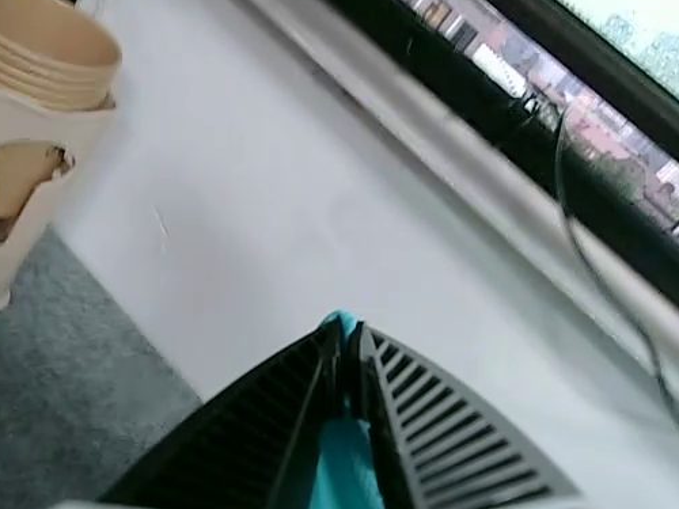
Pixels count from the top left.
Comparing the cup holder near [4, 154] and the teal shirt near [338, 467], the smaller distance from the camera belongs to the teal shirt.
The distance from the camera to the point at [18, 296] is 15.9 inches.
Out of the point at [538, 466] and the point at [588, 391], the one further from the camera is the point at [588, 391].
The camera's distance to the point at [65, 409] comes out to 14.3 inches.
